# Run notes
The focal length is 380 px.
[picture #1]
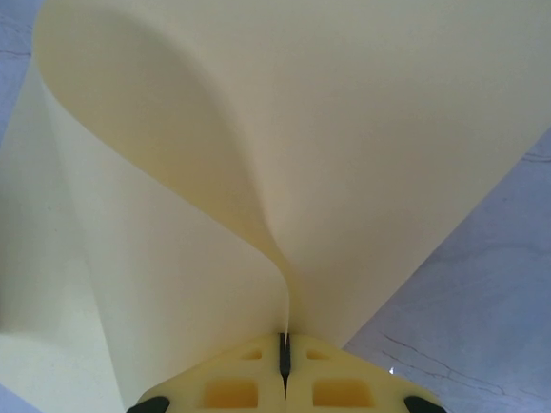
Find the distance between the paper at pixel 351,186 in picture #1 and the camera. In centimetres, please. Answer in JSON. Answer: {"value_cm": 7.9}
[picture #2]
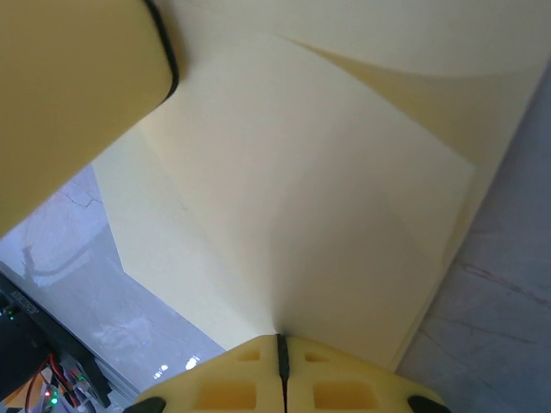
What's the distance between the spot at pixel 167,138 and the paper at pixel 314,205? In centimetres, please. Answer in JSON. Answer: {"value_cm": 3.7}
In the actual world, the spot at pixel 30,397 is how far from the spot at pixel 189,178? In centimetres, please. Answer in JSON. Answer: {"value_cm": 38.1}
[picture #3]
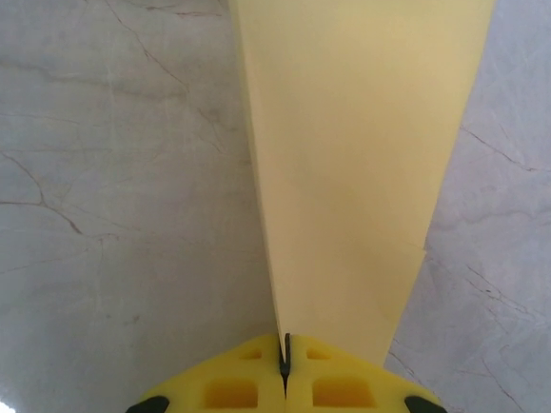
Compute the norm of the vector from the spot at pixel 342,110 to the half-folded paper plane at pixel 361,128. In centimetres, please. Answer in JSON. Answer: {"value_cm": 0.9}
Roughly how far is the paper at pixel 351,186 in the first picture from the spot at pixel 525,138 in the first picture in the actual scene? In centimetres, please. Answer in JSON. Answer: {"value_cm": 3.4}
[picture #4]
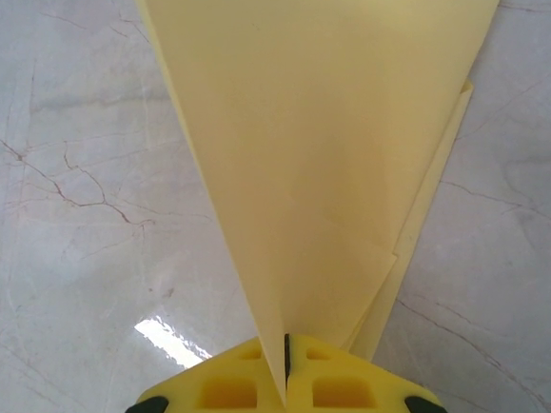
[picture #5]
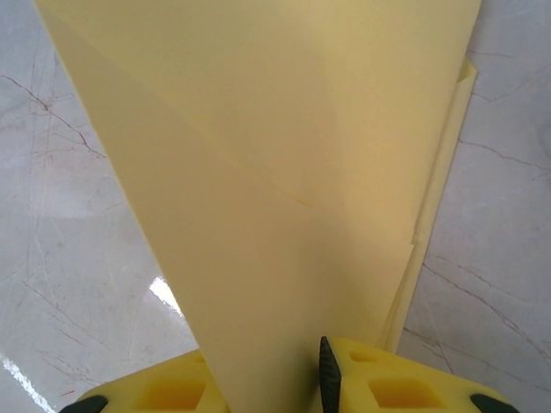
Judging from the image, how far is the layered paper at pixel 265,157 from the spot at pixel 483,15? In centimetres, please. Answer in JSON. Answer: {"value_cm": 6.6}
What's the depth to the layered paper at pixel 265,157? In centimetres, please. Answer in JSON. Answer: {"value_cm": 10.3}
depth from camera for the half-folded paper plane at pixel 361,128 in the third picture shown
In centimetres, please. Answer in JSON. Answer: {"value_cm": 12.7}
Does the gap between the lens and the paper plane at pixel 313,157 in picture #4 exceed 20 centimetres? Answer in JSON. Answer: {"value": false}
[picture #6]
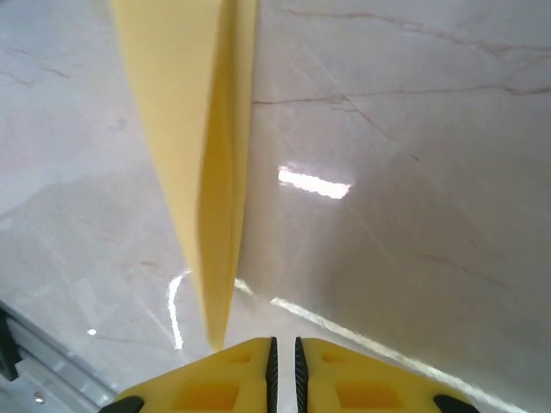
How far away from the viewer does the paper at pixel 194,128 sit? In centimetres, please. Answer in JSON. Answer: {"value_cm": 9.7}
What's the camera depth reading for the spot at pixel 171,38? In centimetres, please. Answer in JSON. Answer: {"value_cm": 9.0}
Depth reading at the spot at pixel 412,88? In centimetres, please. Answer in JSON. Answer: {"value_cm": 6.7}
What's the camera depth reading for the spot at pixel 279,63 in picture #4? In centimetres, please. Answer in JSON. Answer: {"value_cm": 11.3}
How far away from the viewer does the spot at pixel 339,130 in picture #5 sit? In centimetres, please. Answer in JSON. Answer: {"value_cm": 9.8}
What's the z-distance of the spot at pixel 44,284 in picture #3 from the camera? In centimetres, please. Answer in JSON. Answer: {"value_cm": 9.1}
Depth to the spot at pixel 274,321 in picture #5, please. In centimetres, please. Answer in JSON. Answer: {"value_cm": 7.3}
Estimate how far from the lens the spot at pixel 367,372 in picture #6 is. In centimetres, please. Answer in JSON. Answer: {"value_cm": 7.0}
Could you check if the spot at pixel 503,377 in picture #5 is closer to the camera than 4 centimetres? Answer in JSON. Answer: {"value": false}
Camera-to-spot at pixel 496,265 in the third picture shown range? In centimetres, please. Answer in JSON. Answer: {"value_cm": 13.3}
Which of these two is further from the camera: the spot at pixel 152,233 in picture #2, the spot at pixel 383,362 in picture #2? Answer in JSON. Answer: {"value": "spot at pixel 152,233 in picture #2"}
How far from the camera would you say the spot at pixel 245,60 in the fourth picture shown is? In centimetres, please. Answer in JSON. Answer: {"value_cm": 11.6}
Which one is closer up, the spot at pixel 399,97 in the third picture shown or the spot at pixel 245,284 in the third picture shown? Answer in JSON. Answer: {"value": "spot at pixel 245,284 in the third picture shown"}
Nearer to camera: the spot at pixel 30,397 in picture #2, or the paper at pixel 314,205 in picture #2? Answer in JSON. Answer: {"value": "paper at pixel 314,205 in picture #2"}
